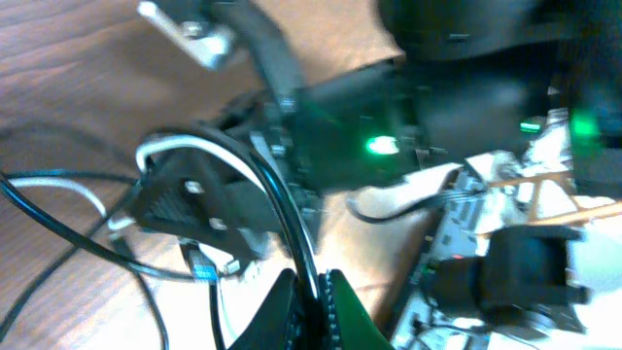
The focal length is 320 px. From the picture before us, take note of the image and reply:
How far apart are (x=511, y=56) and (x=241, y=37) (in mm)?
106

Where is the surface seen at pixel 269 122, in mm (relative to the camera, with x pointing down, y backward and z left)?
(-24, -140, 19)

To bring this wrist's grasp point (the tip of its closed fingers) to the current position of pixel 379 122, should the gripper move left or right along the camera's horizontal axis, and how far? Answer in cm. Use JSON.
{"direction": "right", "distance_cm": 2.8}

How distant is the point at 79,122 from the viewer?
261 millimetres

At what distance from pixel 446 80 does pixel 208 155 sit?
0.097 meters

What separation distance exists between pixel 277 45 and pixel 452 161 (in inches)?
3.71

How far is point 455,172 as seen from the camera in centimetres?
47.2

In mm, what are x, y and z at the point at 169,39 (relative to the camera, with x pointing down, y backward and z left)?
(-143, -328, 150)

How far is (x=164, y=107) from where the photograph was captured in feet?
0.991

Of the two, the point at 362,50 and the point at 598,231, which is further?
the point at 362,50

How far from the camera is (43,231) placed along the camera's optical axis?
227 mm

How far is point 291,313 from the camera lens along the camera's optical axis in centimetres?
7.2

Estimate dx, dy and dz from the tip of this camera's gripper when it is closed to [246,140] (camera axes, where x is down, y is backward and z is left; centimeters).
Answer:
(-4.8, -3.2, 2.6)

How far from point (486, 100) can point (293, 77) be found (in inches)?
3.24

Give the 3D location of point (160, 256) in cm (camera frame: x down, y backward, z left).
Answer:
(6.7, -26.0, 12.6)

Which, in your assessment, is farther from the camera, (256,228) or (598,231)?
(598,231)

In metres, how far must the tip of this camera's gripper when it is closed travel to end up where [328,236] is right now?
0.255

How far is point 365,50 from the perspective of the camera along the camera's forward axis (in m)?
0.491

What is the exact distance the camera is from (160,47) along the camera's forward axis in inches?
12.60

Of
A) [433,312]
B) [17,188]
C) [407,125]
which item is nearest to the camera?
[407,125]

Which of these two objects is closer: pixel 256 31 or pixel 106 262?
pixel 256 31

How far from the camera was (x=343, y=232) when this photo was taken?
35.9cm

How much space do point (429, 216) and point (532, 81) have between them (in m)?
0.349

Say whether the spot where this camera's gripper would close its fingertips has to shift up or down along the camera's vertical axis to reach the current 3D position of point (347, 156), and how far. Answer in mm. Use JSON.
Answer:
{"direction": "up", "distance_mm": 42}

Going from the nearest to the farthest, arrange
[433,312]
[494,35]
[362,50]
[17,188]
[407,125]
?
[494,35] < [407,125] < [17,188] < [433,312] < [362,50]

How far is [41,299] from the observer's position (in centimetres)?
21.5

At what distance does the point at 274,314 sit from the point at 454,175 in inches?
18.18
